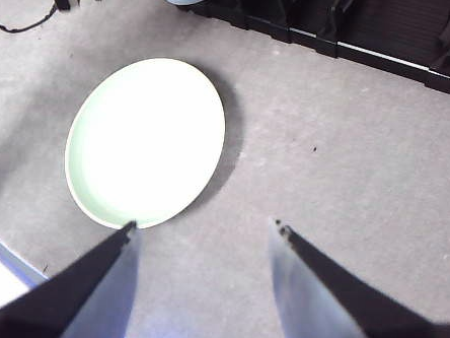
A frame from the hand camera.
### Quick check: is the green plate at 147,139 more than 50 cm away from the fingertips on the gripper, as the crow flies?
no

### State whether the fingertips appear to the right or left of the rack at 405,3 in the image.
left

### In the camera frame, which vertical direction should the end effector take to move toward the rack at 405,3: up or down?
up

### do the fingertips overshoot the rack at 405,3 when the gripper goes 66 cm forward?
yes

